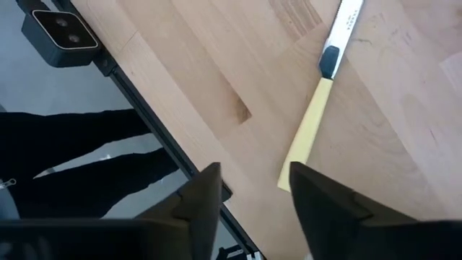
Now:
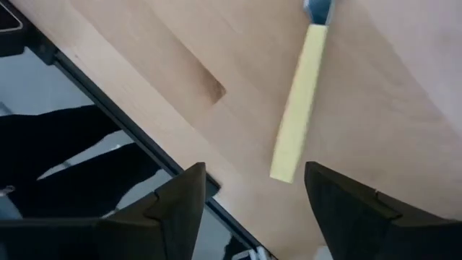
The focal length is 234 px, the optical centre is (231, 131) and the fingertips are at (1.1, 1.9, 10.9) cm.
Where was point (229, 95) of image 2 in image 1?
[254, 119]
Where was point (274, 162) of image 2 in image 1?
[282, 173]
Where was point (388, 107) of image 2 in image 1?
[370, 142]
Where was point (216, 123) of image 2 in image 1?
[239, 139]
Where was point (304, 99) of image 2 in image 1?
[312, 127]
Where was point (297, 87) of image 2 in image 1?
[307, 118]
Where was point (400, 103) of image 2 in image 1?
[378, 139]
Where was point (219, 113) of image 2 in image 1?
[243, 131]
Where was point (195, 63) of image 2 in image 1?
[232, 93]
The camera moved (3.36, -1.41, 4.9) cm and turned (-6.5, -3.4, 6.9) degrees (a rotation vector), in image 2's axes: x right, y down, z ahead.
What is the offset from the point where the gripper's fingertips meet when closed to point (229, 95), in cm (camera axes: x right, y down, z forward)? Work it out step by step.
Same point in image 1: (254, 119)
Lens distortion: small
With the camera's turn undone = (254, 119) rotated by (6.5, 3.4, -6.9) degrees = (265, 88)
Parallax in x = 265 − 229 = 36 px
Pixels from centre = 265 − 231 = 34 px
Depth = (focal length × move right − pixels from centre × move ahead) / parallax = (234 × 3.36 − 34 × 4.9) / 36 = (786.24 − 166.6) / 36 = 619.64 / 36 = 17.2 cm
Right of the camera = (x − centre x) × depth / focal length = (229 − 231) × 17.2 / 234 = -0.1 cm
Down from the camera = (y − centre y) × depth / focal length = (95 − 131) × 17.2 / 234 = -2.6 cm
Offset = (right, down, depth) − fingertips = (-0.1, -2.6, 17.2) − (1.1, 1.9, 10.9) = (-1.2, -4.5, 6.3) cm
Between the fingers? no
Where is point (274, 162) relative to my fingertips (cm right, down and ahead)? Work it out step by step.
Same point in image 1: (282, 173)
Lens distortion: small
With the camera's turn undone = (282, 173) rotated by (6.5, 3.4, -6.9) degrees = (299, 139)
Parallax in x = 299 − 274 = 25 px
Pixels from centre = 299 − 231 = 68 px
Depth = (focal length × move right − pixels from centre × move ahead) / parallax = (234 × 3.36 − 68 × 4.9) / 25 = (786.24 − 333.2) / 25 = 453.04 / 25 = 18.1 cm
Right of the camera = (x − centre x) × depth / focal length = (274 − 231) × 18.1 / 234 = 3.3 cm
Down from the camera = (y − centre y) × depth / focal length = (162 − 131) × 18.1 / 234 = 2.4 cm
Offset = (right, down, depth) − fingertips = (3.3, 2.4, 18.1) − (1.1, 1.9, 10.9) = (2.2, 0.5, 7.2) cm
Between the fingers? no
